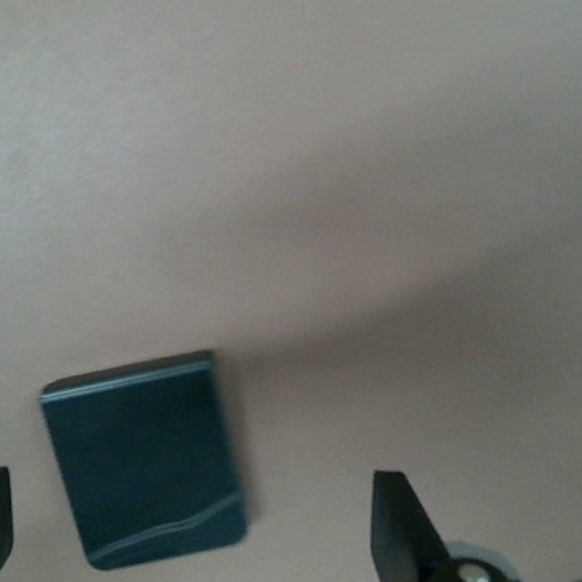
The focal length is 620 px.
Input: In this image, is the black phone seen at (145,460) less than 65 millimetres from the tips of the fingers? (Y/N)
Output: N
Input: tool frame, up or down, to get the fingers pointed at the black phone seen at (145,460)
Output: down
